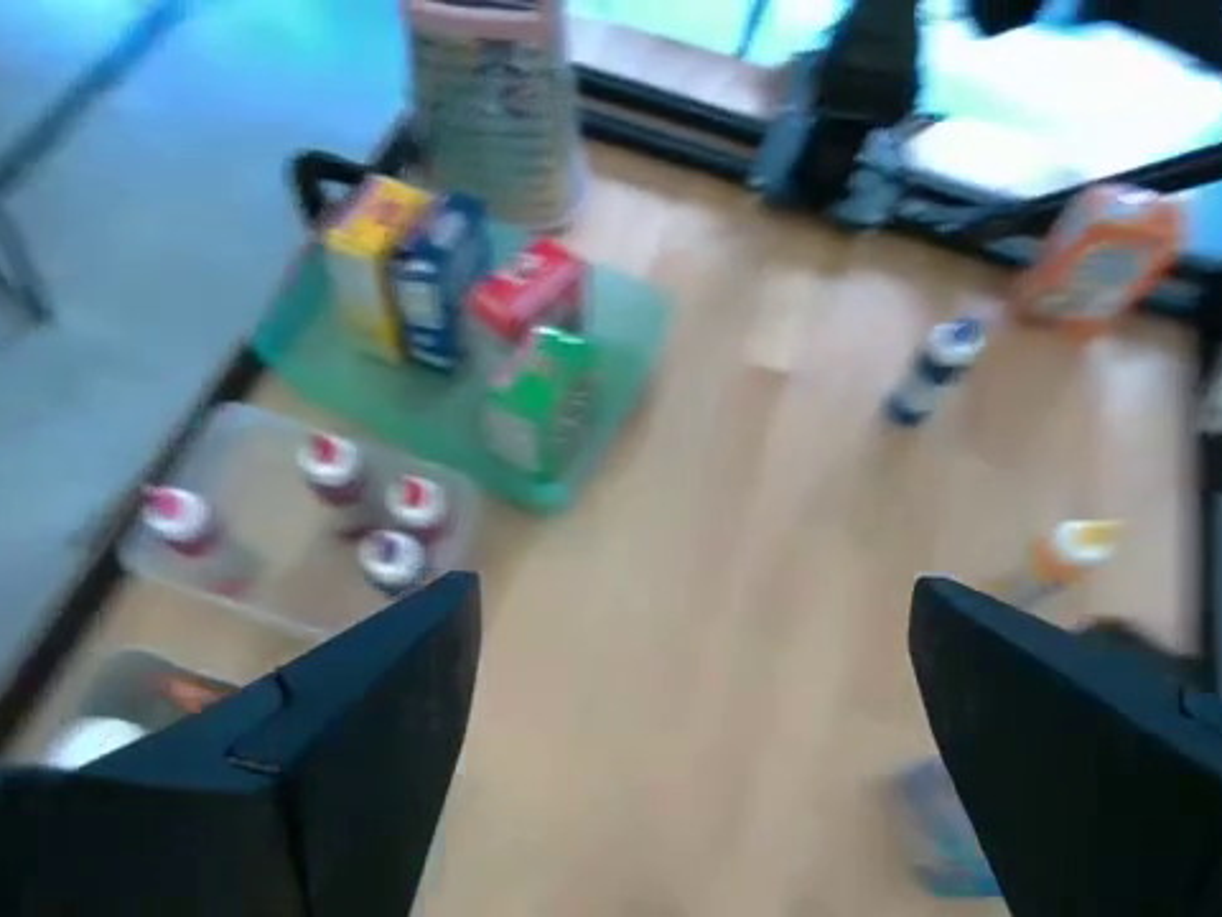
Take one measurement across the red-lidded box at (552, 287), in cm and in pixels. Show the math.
Physical size ≈ 7.7 cm
Endpoints: (496, 332), (585, 263)
Size in pixels = √((585 − 496)² + (332 − 263)²) = 113 px
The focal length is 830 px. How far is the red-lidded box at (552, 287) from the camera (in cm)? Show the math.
Distance from the camera = focal length × physical size / size in pixels = 830 × 7.7 / 113 = 56.6 cm
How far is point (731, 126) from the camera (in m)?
0.782
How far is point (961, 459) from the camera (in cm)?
64.6
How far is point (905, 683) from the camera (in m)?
0.559
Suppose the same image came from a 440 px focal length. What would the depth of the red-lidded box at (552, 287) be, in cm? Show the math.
Distance from the camera = focal length × physical size / size in pixels = 440 × 7.7 / 113 = 30.0 cm
